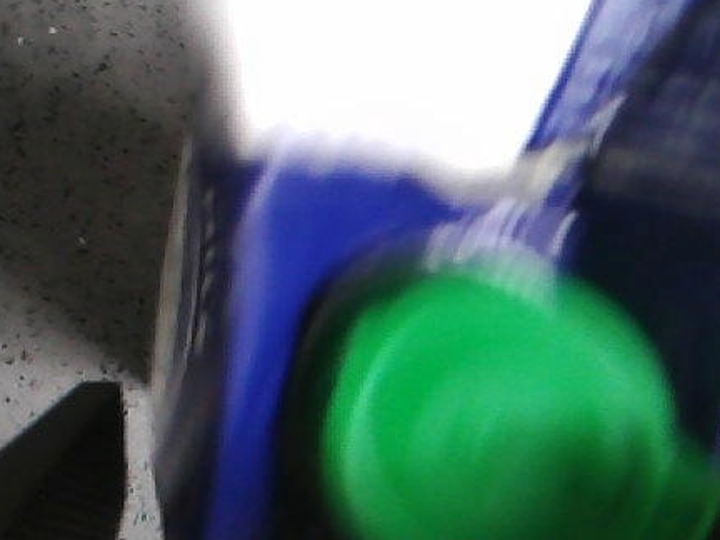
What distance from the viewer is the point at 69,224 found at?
0.25 meters

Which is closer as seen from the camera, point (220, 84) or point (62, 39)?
point (220, 84)

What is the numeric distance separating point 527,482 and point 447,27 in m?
0.05

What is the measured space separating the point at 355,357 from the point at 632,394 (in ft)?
0.10

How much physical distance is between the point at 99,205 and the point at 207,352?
0.592 feet

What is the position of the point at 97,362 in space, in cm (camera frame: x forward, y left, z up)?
(25.6, 8.1, -2.8)

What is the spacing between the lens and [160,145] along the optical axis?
26.2 cm

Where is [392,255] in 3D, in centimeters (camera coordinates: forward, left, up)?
(9.0, -0.4, 0.2)

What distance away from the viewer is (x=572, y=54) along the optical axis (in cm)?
9.3

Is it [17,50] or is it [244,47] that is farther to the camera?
[17,50]

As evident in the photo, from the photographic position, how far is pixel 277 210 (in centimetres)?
8.5

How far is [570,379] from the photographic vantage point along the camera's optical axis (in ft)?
0.28

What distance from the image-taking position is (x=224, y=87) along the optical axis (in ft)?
0.27

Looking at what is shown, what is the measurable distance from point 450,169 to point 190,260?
3.2 cm

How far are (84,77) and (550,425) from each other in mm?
215

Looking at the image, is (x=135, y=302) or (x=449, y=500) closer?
(x=449, y=500)

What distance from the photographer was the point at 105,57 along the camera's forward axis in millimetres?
258

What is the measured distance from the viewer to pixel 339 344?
82mm

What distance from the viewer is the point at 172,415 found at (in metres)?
0.10

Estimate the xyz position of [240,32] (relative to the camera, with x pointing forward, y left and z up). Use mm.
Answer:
(82, 12, 24)
